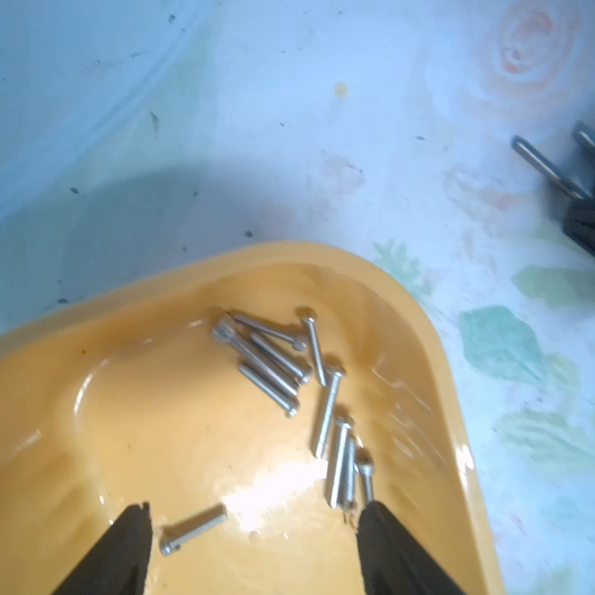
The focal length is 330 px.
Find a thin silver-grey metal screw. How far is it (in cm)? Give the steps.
Position in the image: (212, 517)
Edges: (159, 546), (226, 509)
Size in pixels = √((226 − 159)² + (546 − 509)²) = 77 px
True size ≈ 3.7 cm
Distance from the camera = focal length × true size / size in pixels = 330 × 3.7 / 77 = 15.9 cm
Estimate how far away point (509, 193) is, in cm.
15.3
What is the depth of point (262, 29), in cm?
14.4
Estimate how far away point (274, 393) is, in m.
0.156
